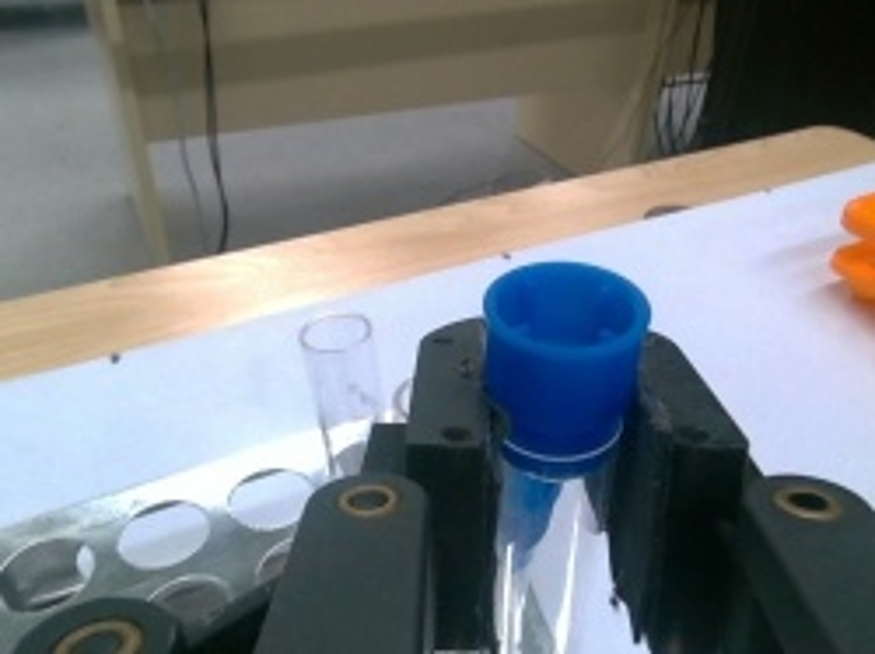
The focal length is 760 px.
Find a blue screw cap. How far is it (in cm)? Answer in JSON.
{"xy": [568, 361], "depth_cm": 8.5}
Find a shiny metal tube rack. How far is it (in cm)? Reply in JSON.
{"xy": [50, 561], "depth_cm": 15.4}
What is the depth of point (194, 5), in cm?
127.5
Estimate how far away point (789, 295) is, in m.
0.39
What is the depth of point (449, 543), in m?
0.08
